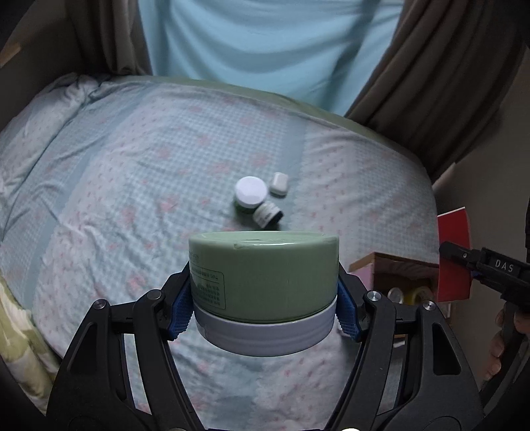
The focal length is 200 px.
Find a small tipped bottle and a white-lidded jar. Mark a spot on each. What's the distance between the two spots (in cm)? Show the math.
Small tipped bottle: at (267, 214), depth ≈ 41.6 cm
White-lidded jar: at (251, 192), depth ≈ 43.0 cm
Offset in the image plane ≈ 5.6 cm
Depth offset = 43.0 - 41.6 = 1.4 cm
Straight-line distance = sqrt(offset in the image plane^2 + depth offset^2) = sqrt(5.6^2 + 1.4^2) = 5.8 cm
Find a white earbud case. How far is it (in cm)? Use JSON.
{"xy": [279, 184], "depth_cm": 49.4}
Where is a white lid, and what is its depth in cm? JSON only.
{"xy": [266, 337], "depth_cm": 5.8}
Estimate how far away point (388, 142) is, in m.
0.717
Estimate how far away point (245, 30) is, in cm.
67.0
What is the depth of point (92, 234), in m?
0.349
